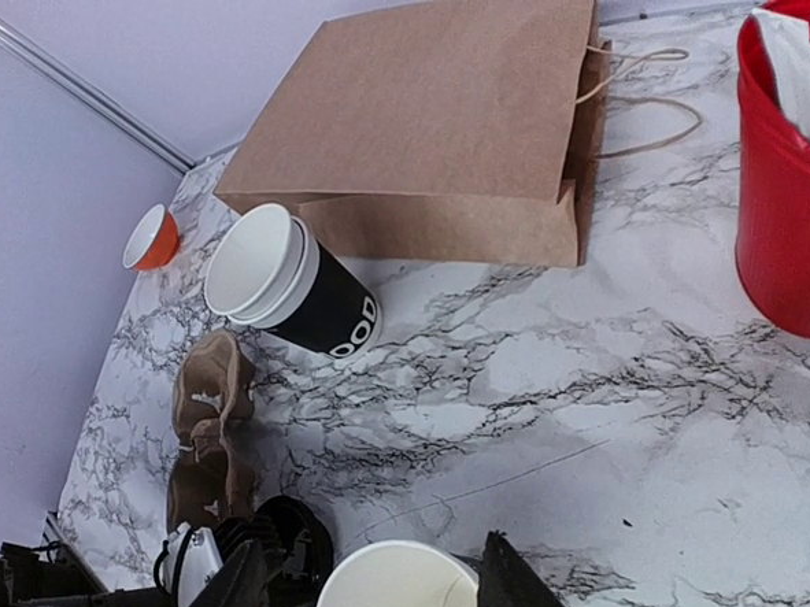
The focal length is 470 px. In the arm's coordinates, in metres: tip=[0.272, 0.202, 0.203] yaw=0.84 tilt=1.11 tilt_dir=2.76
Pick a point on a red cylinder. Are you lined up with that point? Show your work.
Red cylinder: pixel (776, 247)
Going straight down, the gripper lands at: (563, 559)
Gap right in the image: about 0.151 m
Gap up in the image: about 0.110 m
Image right, in the arm's axes = (cos(yaw), sin(yaw)) = (cos(0.84), sin(0.84)) = (0.667, 0.745)
Image up, in the arm's axes = (-sin(yaw), cos(yaw)) = (-0.745, 0.667)
Move = gap right * image right + gap up * image up = 0.151 * (0.667, 0.745) + 0.110 * (-0.745, 0.667) = (0.019, 0.186) m
Target = tip + move = (0.272, 0.202) + (0.019, 0.186) = (0.291, 0.388) m
Length of the move = sqrt(0.019^2 + 0.186^2) = 0.187 m
Lined up (within 0.02 m)? 0.187 >= 0.02, so no
